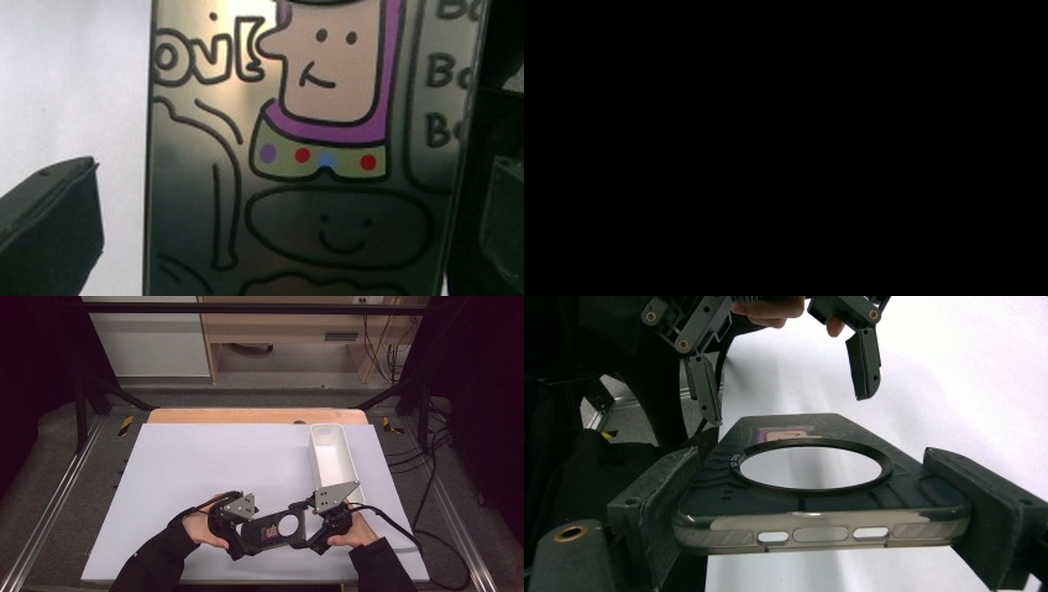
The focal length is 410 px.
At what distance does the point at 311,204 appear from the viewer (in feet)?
0.347

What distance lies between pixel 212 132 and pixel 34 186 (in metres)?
0.044

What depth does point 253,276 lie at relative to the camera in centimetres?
11.1

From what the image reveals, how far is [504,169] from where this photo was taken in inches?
3.21

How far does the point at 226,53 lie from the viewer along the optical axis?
0.101 m

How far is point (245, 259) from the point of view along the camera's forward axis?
0.361ft

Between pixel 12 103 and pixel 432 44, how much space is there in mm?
196

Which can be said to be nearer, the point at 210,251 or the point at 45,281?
the point at 45,281

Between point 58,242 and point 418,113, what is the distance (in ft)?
0.274

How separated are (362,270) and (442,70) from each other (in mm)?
55

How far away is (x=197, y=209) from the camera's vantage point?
0.356ft

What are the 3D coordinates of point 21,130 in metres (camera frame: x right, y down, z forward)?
(-0.118, -0.009, 0.195)

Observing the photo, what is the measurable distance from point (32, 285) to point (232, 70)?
0.208ft

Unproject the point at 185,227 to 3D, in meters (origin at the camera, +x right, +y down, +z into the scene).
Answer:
(-0.021, 0.022, 0.110)

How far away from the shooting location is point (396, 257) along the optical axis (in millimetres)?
107

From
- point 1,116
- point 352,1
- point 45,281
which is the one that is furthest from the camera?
point 1,116

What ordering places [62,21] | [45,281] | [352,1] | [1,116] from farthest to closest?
[62,21] → [1,116] → [352,1] → [45,281]

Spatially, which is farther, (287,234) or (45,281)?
(287,234)

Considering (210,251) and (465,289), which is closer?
(210,251)

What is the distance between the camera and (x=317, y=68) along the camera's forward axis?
0.100m

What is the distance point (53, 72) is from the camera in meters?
0.209

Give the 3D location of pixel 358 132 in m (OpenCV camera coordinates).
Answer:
(0.024, -0.004, 0.102)

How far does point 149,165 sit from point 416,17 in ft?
0.251
